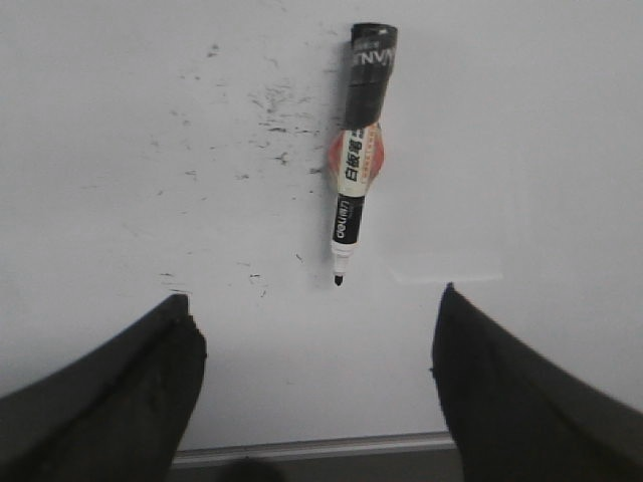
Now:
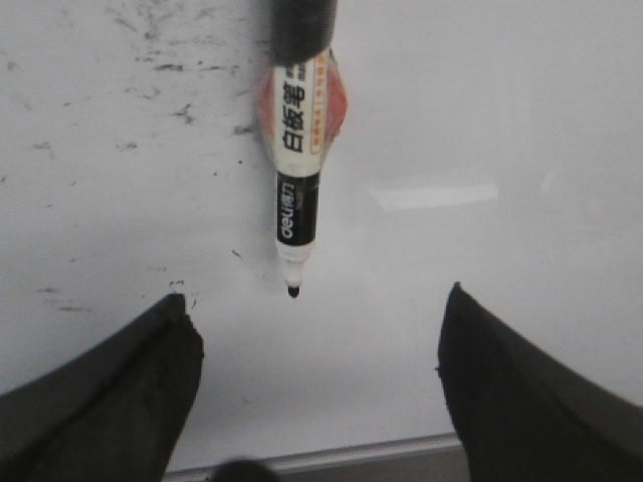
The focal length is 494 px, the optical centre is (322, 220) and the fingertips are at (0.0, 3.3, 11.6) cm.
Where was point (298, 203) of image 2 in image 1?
[350, 214]
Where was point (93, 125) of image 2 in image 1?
[225, 161]
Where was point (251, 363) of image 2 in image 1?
[297, 347]
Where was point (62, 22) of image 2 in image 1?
[222, 100]
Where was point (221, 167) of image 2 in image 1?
[299, 194]
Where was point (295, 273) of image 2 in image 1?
[342, 266]
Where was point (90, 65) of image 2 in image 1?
[232, 126]
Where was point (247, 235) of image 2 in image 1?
[308, 244]
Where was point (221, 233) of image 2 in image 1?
[291, 241]
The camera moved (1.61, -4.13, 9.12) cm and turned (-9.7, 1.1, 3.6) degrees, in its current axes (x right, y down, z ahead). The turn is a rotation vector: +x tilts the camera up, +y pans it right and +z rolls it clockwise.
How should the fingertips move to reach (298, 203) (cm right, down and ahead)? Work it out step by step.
Match in image 1: (350, 214)
Lens distortion: small
Corrected for the turn = (350, 214) rotated by (9.7, -1.1, -3.6) degrees = (338, 128)
Parallax in y = 128 − 203 = -75 px
Pixels from centre = 128 − 220 = -92 px
Depth = (focal length × move down − pixels from centre × move ahead) / parallax = (494 × (-4.13) − (-92) × 9.12) / (-75) = (-2040.22 − (-839.04)) / (-75) = -1201.18 / (-75) = 16.0 cm
Right of the camera = (x − centre x) × depth / focal length = (298 − 322) × 16.0 / 494 = -0.8 cm
Down from the camera = (y − centre y) × depth / focal length = (203 − 220) × 16.0 / 494 = -0.6 cm
From the fingertips = (right, down, depth) − fingertips = (-0.8, -0.6, 16.0) − (0.0, 3.3, 11.6) = (-0.8, -3.9, 4.4) cm
Is that point where the fingertips would close? no
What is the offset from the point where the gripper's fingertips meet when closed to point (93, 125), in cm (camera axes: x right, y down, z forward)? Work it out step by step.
Match in image 1: (225, 161)
Lens distortion: small
Corrected for the turn = (225, 161) rotated by (9.7, -1.1, -3.6) degrees = (205, 80)
Parallax in x = 205 − 93 = 112 px
Pixels from centre = 205 − 322 = -117 px
Depth = (focal length × move right − pixels from centre × move ahead) / parallax = (494 × 1.61 − (-117) × 9.12) / 112 = (795.34 − (-1067.04)) / 112 = 1862.38 / 112 = 16.6 cm
Right of the camera = (x − centre x) × depth / focal length = (93 − 322) × 16.6 / 494 = -7.7 cm
Down from the camera = (y − centre y) × depth / focal length = (125 − 220) × 16.6 / 494 = -3.2 cm
From the fingertips = (right, down, depth) − fingertips = (-7.7, -3.2, 16.6) − (0.0, 3.3, 11.6) = (-7.7, -6.5, 5.0) cm
Is that point where the fingertips would close? no
